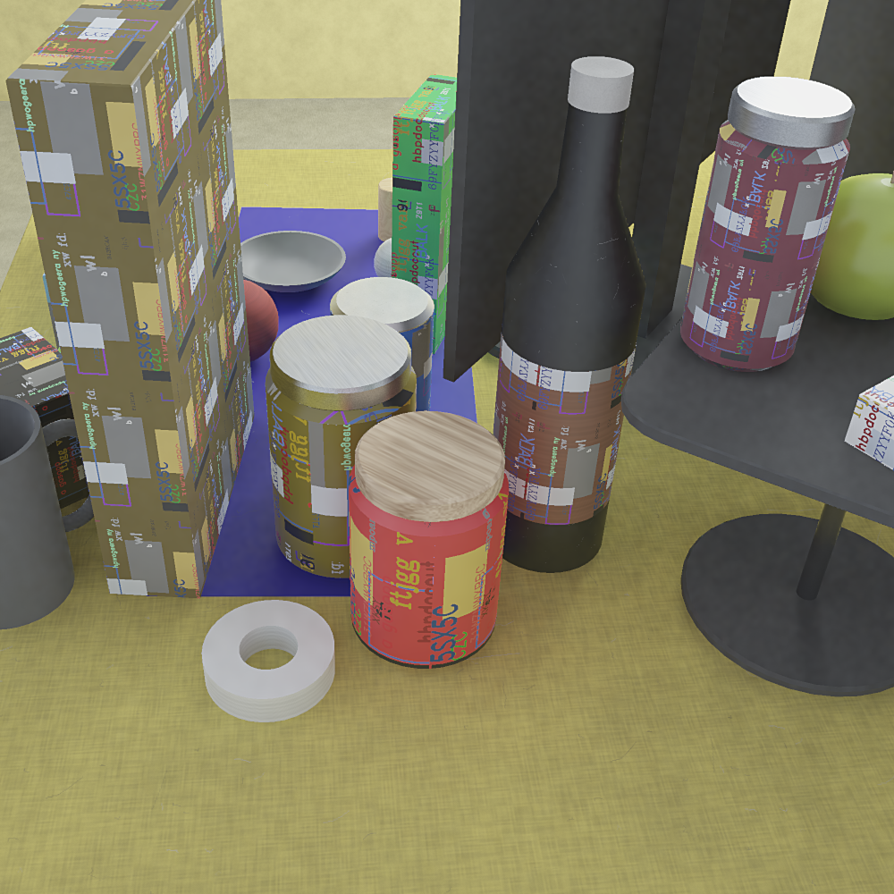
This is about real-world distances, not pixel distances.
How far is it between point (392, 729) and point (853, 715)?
0.830ft

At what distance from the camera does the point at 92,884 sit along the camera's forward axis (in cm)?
51.5

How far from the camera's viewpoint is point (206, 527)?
2.187 feet

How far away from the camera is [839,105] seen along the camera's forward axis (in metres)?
0.507

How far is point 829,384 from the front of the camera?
57.2 cm

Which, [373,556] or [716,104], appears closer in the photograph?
[373,556]

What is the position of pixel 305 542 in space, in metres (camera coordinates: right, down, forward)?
(-0.084, 0.056, 0.659)

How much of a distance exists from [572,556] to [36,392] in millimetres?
342

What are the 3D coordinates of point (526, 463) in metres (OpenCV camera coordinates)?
(0.046, 0.010, 0.644)

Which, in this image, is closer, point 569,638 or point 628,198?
point 569,638

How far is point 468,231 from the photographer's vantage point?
2.023 ft

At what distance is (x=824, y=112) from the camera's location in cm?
49.9

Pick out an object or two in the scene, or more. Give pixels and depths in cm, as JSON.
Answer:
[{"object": "jar", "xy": [325, 426], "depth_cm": 60.1}, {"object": "bowl", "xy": [290, 260], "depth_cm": 98.3}]

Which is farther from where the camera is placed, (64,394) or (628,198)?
(628,198)

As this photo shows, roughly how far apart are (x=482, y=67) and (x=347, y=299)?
18.9 centimetres

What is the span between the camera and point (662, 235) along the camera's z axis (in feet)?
2.754

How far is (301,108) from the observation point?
3.519m

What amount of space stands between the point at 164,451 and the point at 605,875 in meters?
0.309
